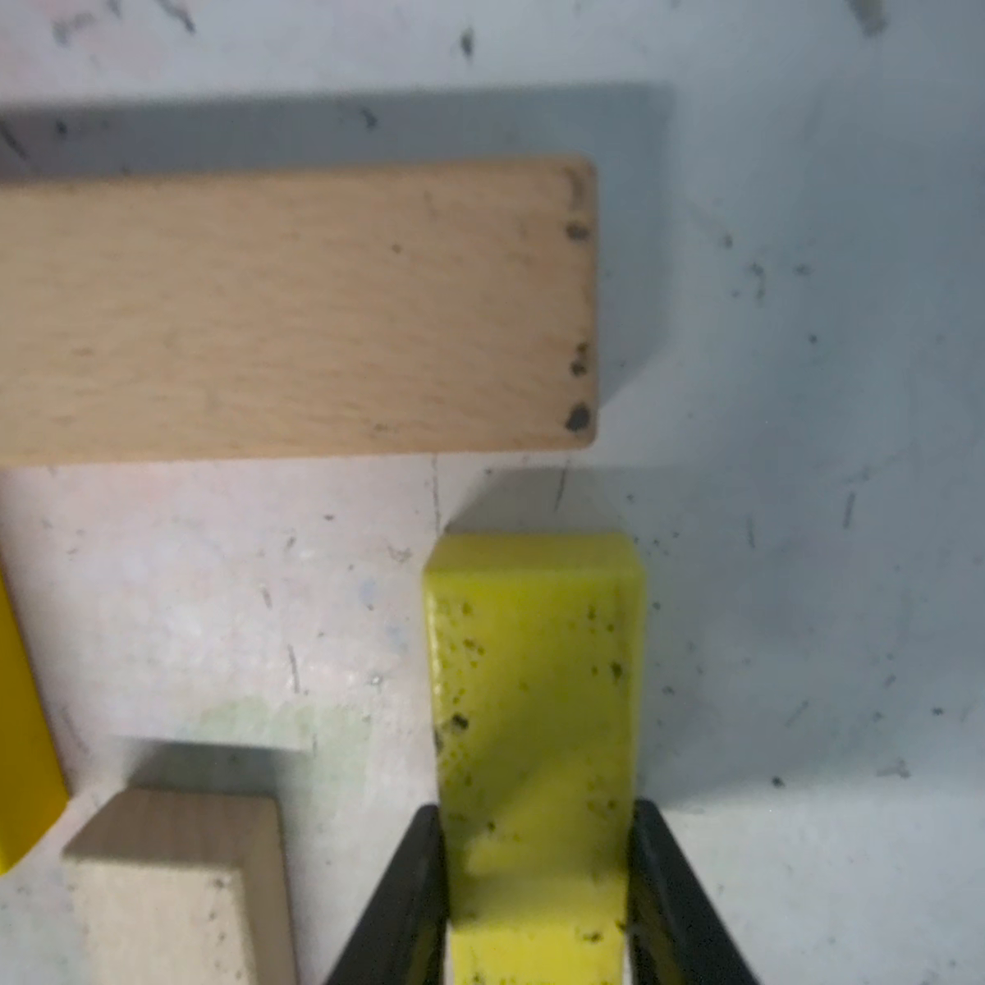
Operator: How far must the fingertips go to be at the long yellow block near (534, 603)? Reply in plain English.
Robot: It's 1.8 inches.
